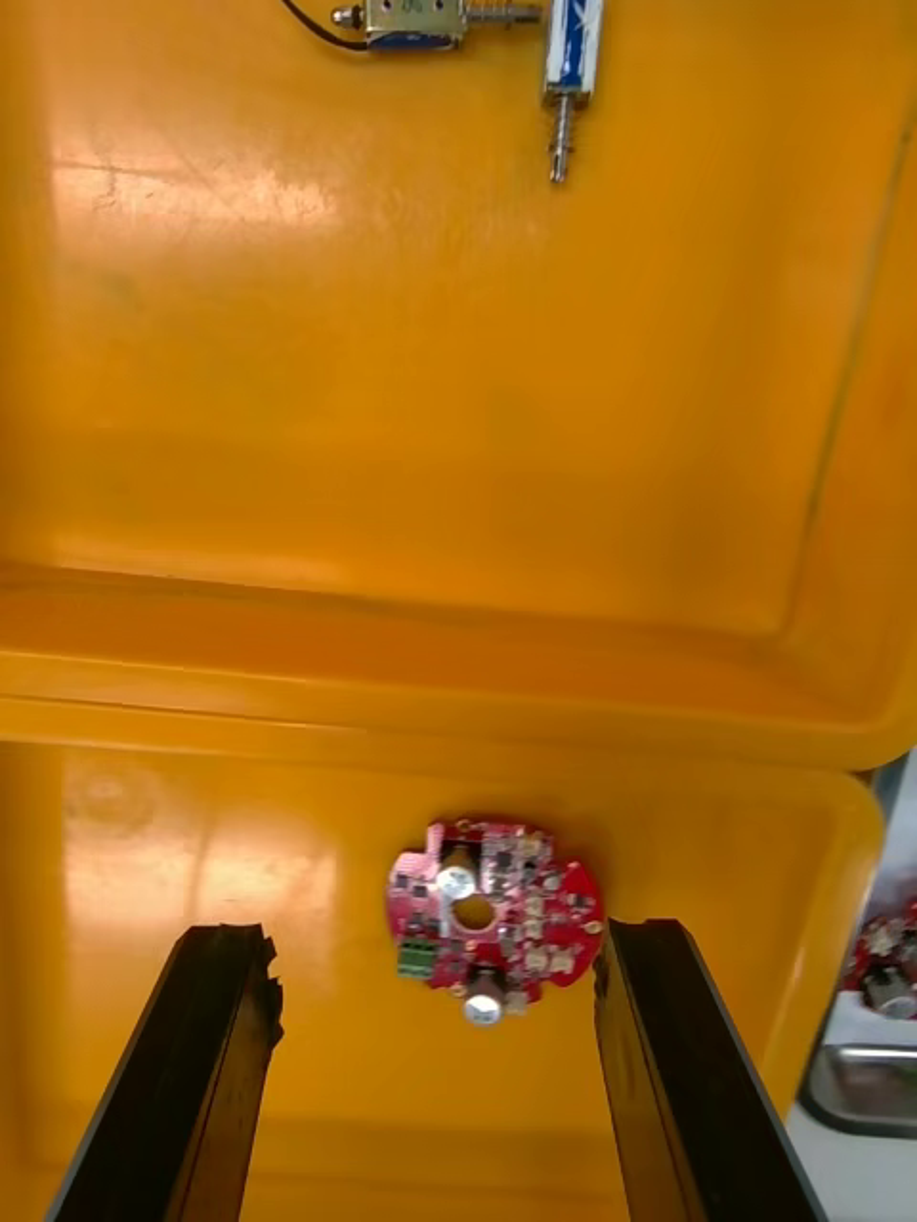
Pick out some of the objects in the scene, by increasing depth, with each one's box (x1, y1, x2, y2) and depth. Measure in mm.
- yellow plastic tray: [0, 0, 917, 768], 259 mm
- red circuit board: [386, 817, 604, 1014], 308 mm
- yellow plastic tray: [0, 743, 881, 1222], 357 mm

